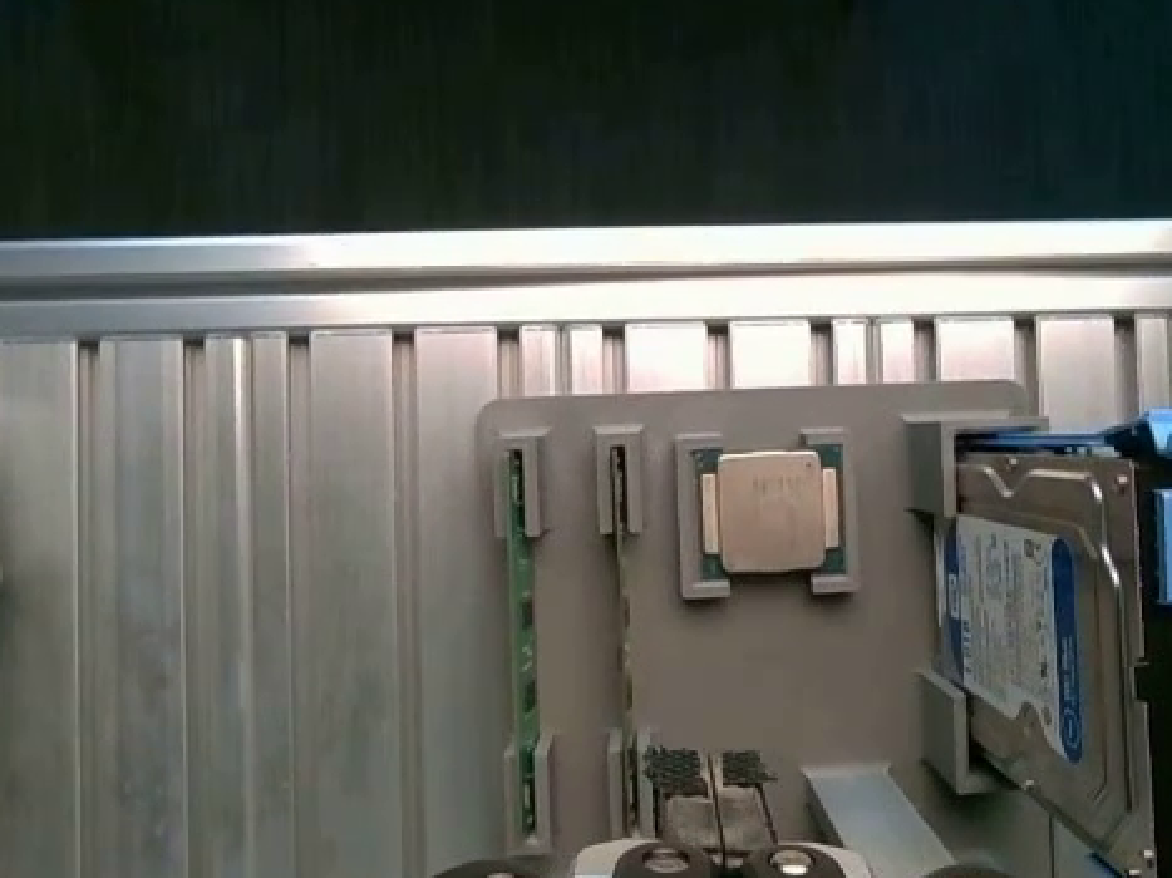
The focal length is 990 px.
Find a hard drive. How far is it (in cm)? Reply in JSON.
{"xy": [1100, 686], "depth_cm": 24.1}
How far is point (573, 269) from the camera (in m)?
0.379
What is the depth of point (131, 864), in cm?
36.3
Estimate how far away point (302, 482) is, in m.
0.374
